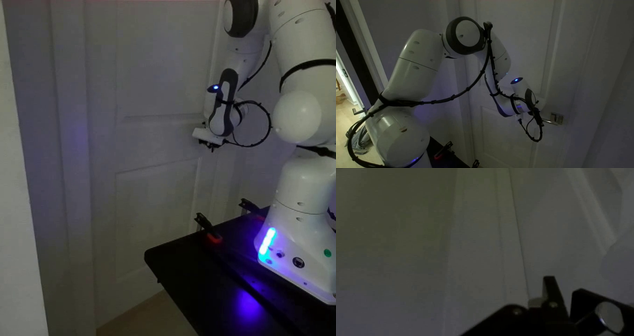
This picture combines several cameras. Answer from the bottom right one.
[INFO] spatial distance pixel (607,324) to the handle at (610,317) (cm): 1.0
[INFO] pixel (607,219) vs the handle at (610,317) closest: handle at (610,317)
[INFO] pixel (607,324) z-depth (cm): 10.2
[INFO] nearer to lens (pixel (371,227) / pixel (459,292)): pixel (459,292)
